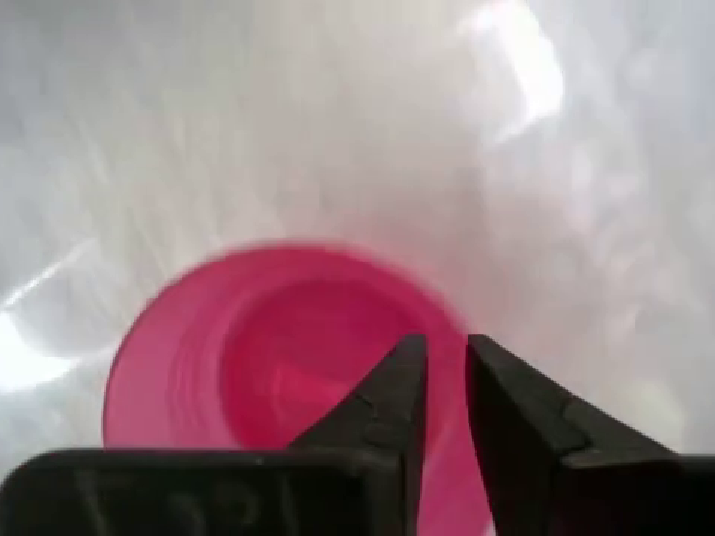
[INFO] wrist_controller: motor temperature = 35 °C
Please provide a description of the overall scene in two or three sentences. A round, bowl-like pink object rests on a shiny, pale grey surface that shows several bright reflections. The two jaws of a gripper extend into view from the bottom edge and partly cover the object. The image is somewhat blurred.
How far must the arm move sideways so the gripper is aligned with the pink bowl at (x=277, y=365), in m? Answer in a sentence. I need to move sideways to line up with the pink bowl at (x=277, y=365), and the move is 0.055 metres to the left.
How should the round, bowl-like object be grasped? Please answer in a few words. Gently, by its rim.
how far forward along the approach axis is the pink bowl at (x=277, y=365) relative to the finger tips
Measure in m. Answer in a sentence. In the gripper's forward direction, the gap from the tips to the pink bowl at (x=277, y=365) measures 0.058 metres.
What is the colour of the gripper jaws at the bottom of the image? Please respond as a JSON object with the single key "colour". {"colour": "black"}
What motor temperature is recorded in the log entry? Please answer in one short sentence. The recorded motor temperature is 35 °C.
